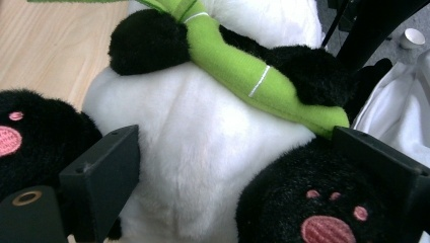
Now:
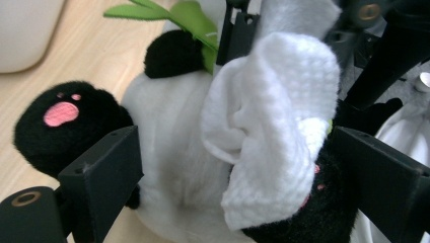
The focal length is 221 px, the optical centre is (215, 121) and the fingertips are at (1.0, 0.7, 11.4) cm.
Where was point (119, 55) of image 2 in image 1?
[74, 47]
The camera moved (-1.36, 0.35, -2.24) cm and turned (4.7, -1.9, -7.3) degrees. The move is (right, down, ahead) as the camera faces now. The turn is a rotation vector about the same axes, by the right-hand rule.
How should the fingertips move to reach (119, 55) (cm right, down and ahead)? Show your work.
Same point in image 1: (74, 47)
Lens distortion: small
Corrected for the turn = (74, 47) rotated by (-4.7, 1.9, 7.3) degrees = (96, 52)
Parallax in x = 96 - 119 = -23 px
Pixels from centre = 96 - 215 = -119 px
Depth = (focal length × move right - pixels from centre × move ahead) / parallax = (221 × (-1.36) - (-119) × (-2.24)) / (-23) = (-300.56 - 266.56) / (-23) = -567.12 / (-23) = 24.7 cm
Right of the camera = (x - centre x) × depth / focal length = (119 - 215) × 24.7 / 221 = -10.7 cm
Down from the camera = (y - centre y) × depth / focal length = (55 - 121) × 24.7 / 221 = -7.4 cm
Offset = (right, down, depth) - fingertips = (-10.7, -7.4, 24.7) - (1.0, 0.7, 11.4) = (-11.7, -8.1, 13.3) cm
Between the fingers? no
